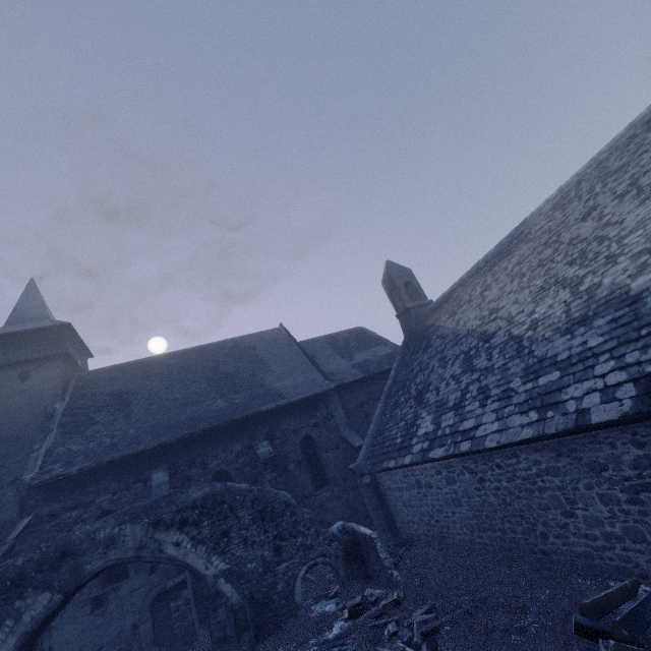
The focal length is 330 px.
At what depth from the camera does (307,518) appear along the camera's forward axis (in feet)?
34.4

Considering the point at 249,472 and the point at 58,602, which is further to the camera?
the point at 249,472

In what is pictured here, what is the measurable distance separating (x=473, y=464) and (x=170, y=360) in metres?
17.4

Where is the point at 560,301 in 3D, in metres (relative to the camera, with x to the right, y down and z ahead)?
(5.85, -0.59, 8.09)

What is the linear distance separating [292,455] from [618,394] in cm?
1321

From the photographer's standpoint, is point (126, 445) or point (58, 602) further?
point (126, 445)

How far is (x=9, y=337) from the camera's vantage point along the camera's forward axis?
1670cm

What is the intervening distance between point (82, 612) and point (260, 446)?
7.97 meters

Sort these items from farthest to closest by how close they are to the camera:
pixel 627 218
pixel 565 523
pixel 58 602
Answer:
pixel 58 602 → pixel 627 218 → pixel 565 523

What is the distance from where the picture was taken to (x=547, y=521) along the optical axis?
278 inches

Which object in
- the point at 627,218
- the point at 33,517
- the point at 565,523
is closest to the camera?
the point at 565,523

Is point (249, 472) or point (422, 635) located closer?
point (422, 635)

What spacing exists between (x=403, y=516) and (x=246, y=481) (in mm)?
6910

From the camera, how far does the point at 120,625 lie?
1147 cm

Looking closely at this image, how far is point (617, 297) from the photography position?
6.57 metres

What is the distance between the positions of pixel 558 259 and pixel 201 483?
15.6 metres

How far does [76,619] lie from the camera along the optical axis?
11.2m

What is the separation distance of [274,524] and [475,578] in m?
5.77

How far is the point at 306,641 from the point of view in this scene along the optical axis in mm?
8492

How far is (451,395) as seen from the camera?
10.8 m

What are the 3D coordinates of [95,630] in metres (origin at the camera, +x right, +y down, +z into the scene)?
(-7.95, 10.51, 11.23)

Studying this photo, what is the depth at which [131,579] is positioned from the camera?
39.7ft

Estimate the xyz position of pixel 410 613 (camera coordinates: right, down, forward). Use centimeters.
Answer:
(196, 664, 750)
